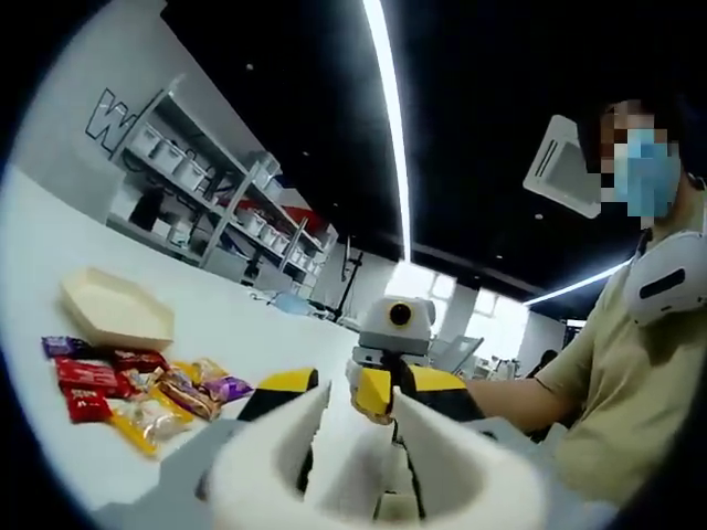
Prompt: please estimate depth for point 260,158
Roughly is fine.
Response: 2.5m

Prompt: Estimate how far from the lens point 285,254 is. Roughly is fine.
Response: 3.5m

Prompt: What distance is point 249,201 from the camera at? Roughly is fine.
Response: 3.0m

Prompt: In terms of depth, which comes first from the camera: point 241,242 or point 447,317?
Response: point 241,242

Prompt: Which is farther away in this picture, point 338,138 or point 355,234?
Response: point 355,234

